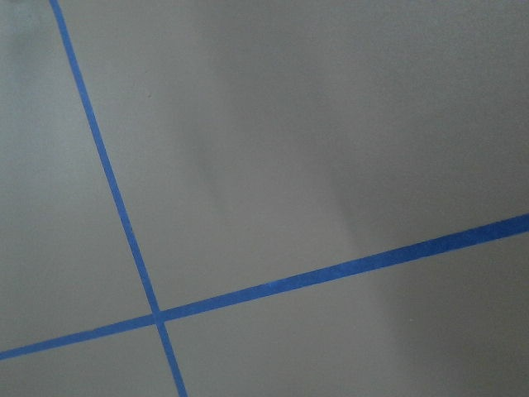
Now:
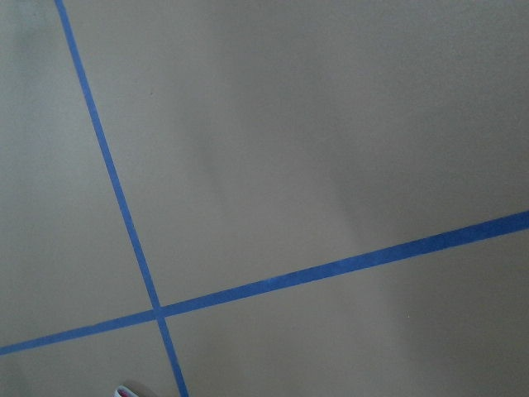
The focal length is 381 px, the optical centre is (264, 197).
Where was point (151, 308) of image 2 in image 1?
[150, 312]
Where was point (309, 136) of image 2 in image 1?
[309, 138]
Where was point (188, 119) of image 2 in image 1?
[187, 122]
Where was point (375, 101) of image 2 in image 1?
[376, 103]
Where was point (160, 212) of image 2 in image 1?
[159, 216]
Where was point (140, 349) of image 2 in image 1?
[140, 354]
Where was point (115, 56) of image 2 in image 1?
[112, 58]
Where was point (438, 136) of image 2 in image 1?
[439, 139]
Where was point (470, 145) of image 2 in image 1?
[472, 147]
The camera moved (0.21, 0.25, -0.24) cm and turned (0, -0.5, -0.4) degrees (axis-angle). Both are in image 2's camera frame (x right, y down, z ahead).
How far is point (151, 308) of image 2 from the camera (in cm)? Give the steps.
In image 1: (150, 312)
Lens distortion: small
Corrected for the turn = (150, 312) rotated by (0, 0.5, 0.4) degrees = (153, 311)
Disparity in y = 311 - 308 = 3 px, too small to triangulate
Depth ≈ 36.1 cm
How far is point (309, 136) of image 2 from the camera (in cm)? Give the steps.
In image 1: (309, 138)
Lens distortion: small
Corrected for the turn = (309, 138) rotated by (0, 0.5, 0.4) degrees = (313, 138)
Disparity in x = 313 - 309 = 4 px, too small to triangulate
Depth ≈ 27.6 cm
